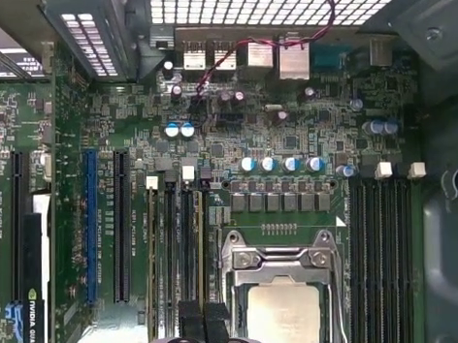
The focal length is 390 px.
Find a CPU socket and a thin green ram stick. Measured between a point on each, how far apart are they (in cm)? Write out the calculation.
CPU socket: at (285, 296), depth: about 22.8 cm
Thin green ram stick: at (202, 243), depth: about 23.1 cm
Gap across the image: about 5.9 cm
Depth gap = 23.1 - 22.8 = 0.3 cm
Straight-line distance = sqrt(gap across the image^2 + depth gap^2) = sqrt(5.9^2 + 0.3^2) = 5.9 cm
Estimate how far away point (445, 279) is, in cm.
22.7
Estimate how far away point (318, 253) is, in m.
0.232
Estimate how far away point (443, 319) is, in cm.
22.4
